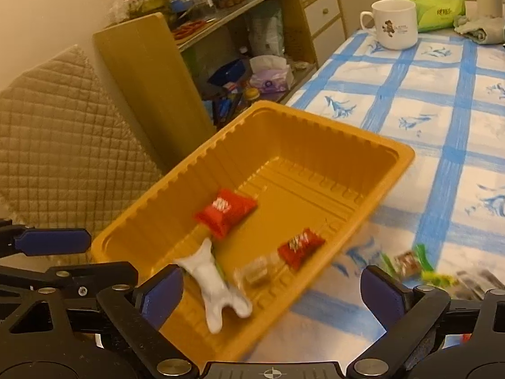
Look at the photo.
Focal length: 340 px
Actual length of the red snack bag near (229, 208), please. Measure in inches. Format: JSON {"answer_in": 2}
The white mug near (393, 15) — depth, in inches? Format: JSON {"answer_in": 20}
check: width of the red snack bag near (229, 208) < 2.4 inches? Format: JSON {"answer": true}
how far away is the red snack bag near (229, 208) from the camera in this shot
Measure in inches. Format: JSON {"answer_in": 14}
